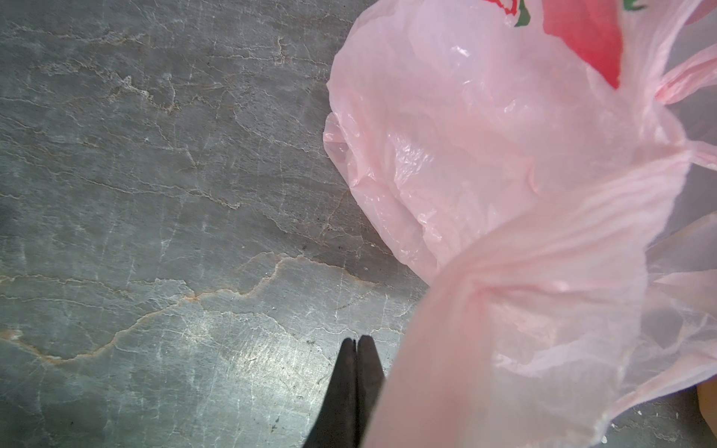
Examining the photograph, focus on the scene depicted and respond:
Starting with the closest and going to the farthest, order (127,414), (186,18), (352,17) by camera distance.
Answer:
(127,414) → (186,18) → (352,17)

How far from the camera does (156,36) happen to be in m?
0.187

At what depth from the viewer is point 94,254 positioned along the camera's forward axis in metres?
0.167

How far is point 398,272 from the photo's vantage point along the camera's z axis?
0.214 meters

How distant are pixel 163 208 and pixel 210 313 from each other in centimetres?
7.8

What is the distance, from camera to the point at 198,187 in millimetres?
185

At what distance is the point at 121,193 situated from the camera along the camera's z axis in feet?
0.570

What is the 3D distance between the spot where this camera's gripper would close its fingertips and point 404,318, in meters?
0.127

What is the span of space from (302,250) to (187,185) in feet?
0.310

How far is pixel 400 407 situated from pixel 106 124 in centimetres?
24.8

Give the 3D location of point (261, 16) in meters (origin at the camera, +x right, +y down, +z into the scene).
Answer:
(-0.079, -0.154, 0.207)

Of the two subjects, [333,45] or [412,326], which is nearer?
[412,326]

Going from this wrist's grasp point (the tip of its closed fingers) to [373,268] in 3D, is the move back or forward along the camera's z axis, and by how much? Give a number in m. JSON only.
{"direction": "forward", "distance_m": 0.114}

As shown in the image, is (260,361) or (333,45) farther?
(333,45)

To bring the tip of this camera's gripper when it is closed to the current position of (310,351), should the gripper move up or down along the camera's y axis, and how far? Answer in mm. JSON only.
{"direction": "down", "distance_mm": 47}

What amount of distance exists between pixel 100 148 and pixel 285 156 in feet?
0.405

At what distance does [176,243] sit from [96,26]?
0.157 m

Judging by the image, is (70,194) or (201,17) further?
(201,17)

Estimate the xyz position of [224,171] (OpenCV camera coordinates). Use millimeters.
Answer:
(-101, -31, 190)

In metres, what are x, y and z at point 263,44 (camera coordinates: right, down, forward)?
(-0.077, -0.131, 0.205)

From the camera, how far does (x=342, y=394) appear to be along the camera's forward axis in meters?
0.067

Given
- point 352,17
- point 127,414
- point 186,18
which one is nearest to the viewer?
point 127,414

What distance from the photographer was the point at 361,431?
6.3cm

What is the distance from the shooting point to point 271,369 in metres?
0.185

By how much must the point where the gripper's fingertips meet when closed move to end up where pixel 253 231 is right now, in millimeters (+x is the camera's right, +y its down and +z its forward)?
(-80, -39, 96)

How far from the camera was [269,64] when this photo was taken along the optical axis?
20.5cm

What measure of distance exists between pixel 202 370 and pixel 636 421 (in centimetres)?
41.3
